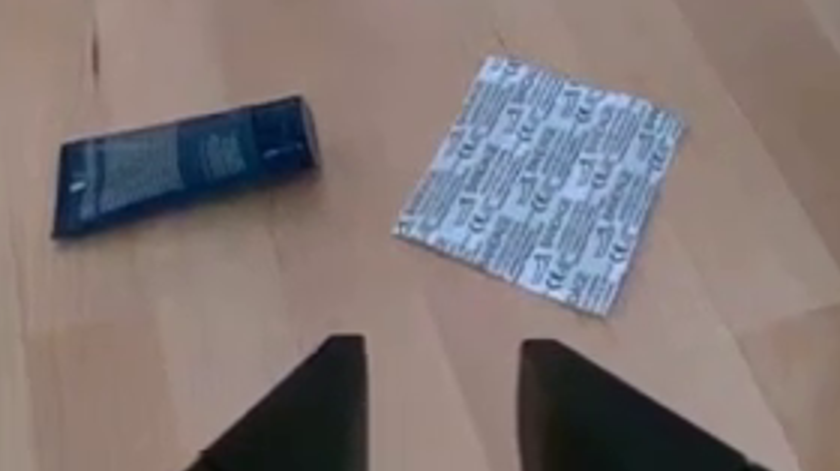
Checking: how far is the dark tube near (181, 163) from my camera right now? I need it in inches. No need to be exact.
about 14 inches

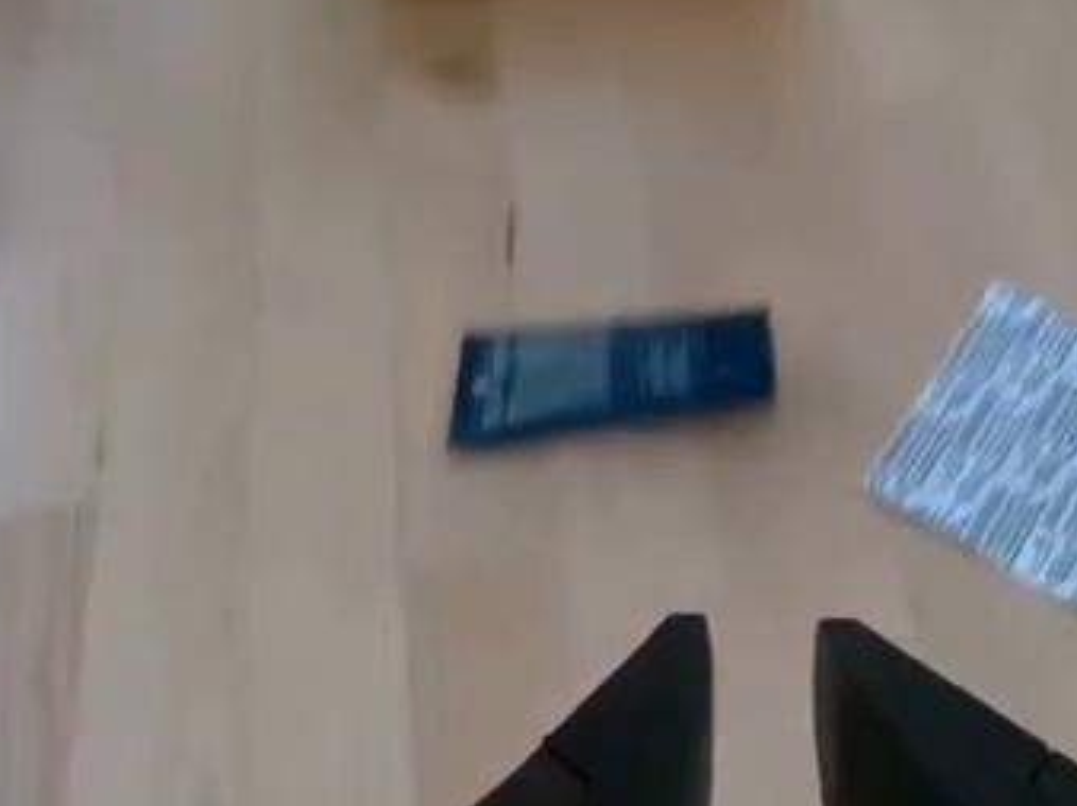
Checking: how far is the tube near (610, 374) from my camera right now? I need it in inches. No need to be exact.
about 12 inches

